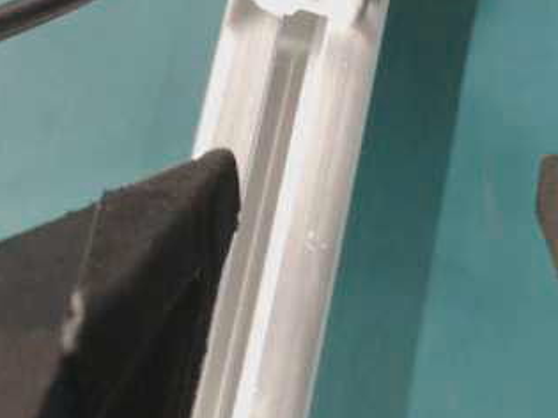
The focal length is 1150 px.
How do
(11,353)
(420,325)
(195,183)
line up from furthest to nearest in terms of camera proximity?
1. (420,325)
2. (195,183)
3. (11,353)

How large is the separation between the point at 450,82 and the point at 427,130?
0.01 meters

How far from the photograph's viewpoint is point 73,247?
0.327 ft

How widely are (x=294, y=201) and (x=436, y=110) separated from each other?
0.05m

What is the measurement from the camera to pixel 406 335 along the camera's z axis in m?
0.23

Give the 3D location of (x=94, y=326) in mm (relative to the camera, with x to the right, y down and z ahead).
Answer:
(-13, 8, 83)

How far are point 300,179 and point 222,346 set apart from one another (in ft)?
0.10

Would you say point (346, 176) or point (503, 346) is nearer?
point (346, 176)

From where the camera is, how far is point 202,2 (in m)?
0.24

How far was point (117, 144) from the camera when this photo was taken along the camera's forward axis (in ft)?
0.77

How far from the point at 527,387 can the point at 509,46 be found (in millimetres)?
72

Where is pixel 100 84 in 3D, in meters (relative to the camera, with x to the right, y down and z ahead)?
(-0.036, -0.025, 0.236)

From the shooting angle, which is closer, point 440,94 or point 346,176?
point 346,176

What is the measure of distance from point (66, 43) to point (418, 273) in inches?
3.38

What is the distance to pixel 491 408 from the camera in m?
0.23

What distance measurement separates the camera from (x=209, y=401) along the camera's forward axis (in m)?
0.20

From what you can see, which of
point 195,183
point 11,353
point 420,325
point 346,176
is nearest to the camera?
point 11,353

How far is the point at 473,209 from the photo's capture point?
23.5 cm

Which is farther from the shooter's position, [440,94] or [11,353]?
[440,94]

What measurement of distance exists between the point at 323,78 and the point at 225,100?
18 millimetres

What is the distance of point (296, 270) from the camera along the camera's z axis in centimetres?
19.9

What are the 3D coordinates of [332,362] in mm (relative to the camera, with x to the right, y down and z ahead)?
(10, 30, 226)

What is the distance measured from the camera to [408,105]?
239mm
